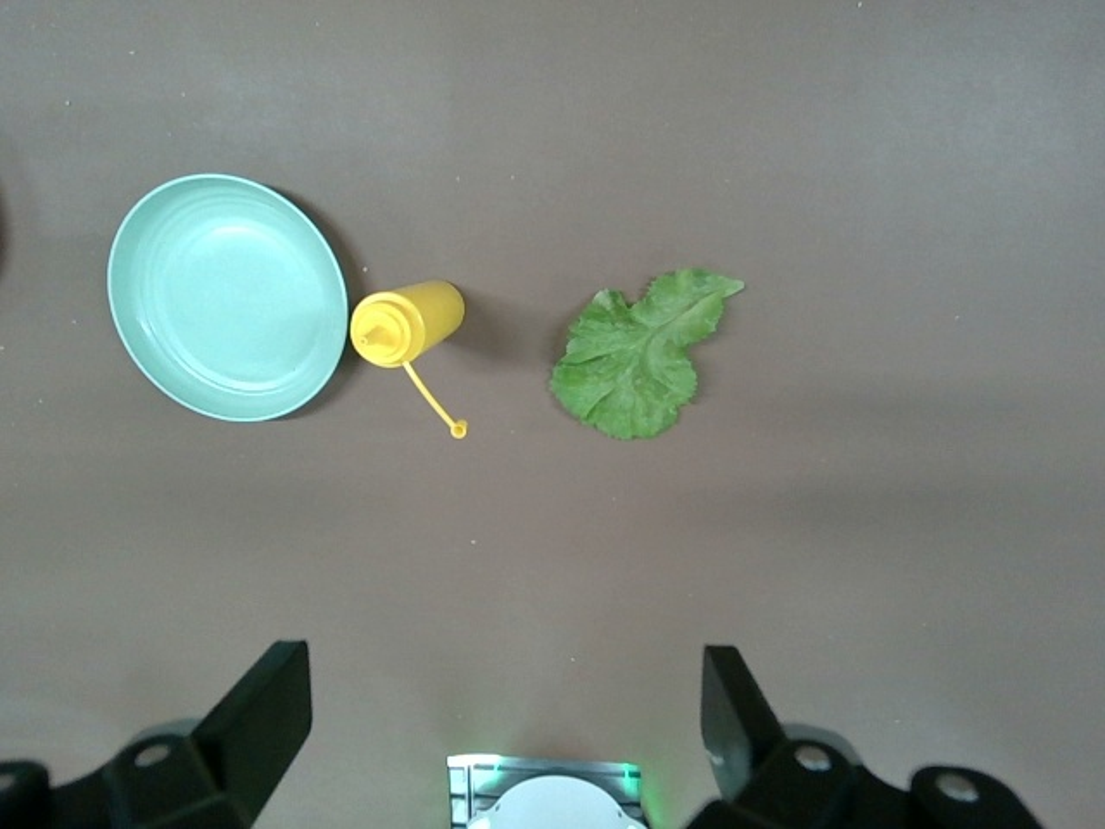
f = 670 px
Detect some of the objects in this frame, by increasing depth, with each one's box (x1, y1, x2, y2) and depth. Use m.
- yellow squeeze bottle: [350, 282, 468, 439], 0.404 m
- green leaf: [551, 269, 744, 439], 0.547 m
- turquoise plate: [107, 174, 349, 421], 0.553 m

